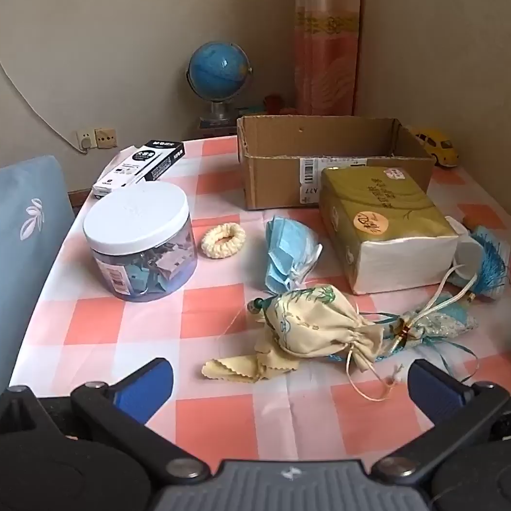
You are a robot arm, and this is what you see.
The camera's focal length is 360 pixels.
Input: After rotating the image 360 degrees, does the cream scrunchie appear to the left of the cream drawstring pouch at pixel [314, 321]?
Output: yes
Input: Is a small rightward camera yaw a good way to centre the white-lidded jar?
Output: no
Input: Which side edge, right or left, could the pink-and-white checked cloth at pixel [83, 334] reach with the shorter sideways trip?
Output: left
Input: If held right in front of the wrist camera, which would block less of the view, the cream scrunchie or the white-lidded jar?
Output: the cream scrunchie
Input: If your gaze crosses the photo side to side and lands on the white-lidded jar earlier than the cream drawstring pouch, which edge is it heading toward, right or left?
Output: right
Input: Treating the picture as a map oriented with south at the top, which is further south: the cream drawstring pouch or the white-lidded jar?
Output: the white-lidded jar
